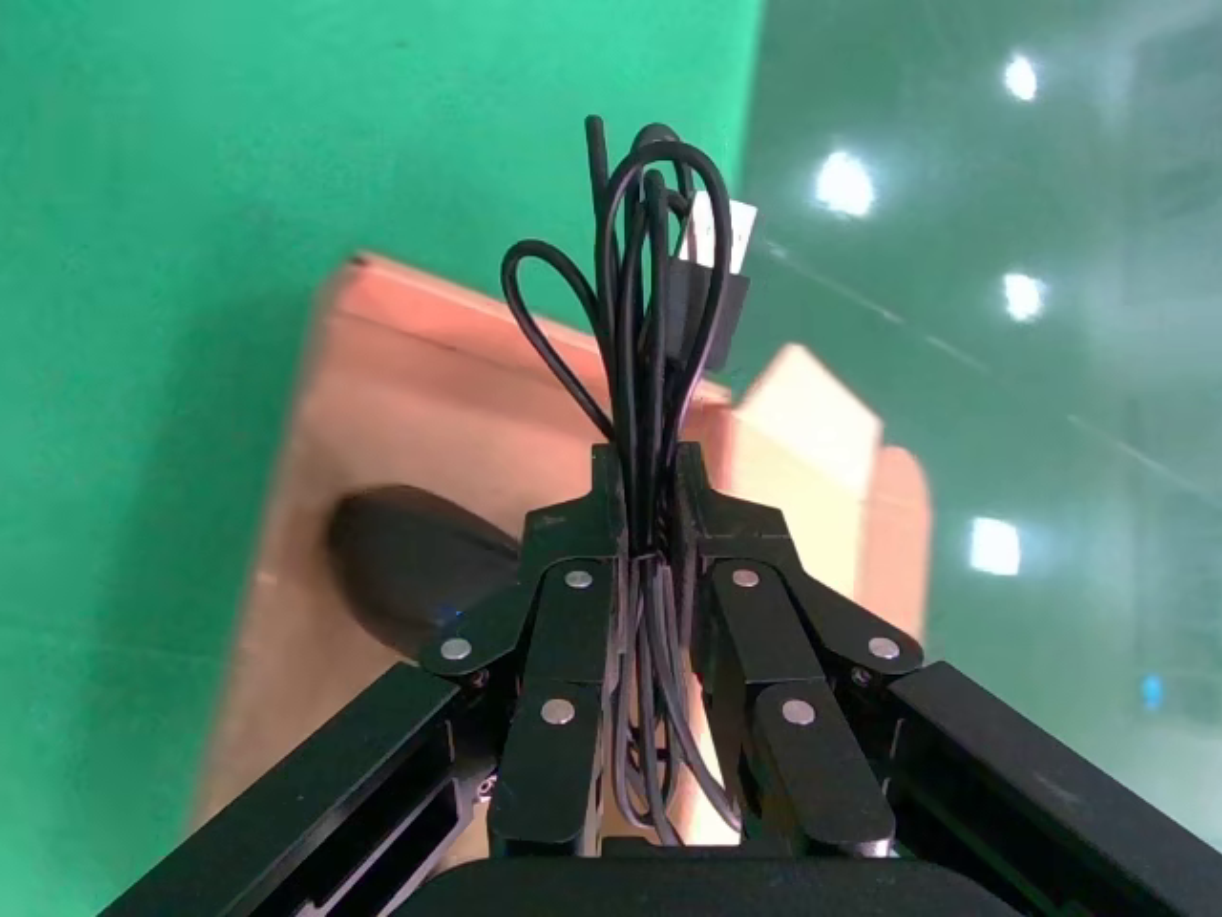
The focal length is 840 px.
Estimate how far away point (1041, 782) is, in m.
0.08
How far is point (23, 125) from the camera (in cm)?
27.3
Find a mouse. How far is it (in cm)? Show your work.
Position in the image: (422, 558)
Opposite edges: (347, 601), (468, 510)
Apparent size = sqrt((468 - 347)**2 + (601 - 510)**2) = 151 px
True size ~ 5.5 cm
Distance from the camera = focal length * true size / apparent size = 840 * 5.5 / 151 = 30.6 cm
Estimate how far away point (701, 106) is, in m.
0.46
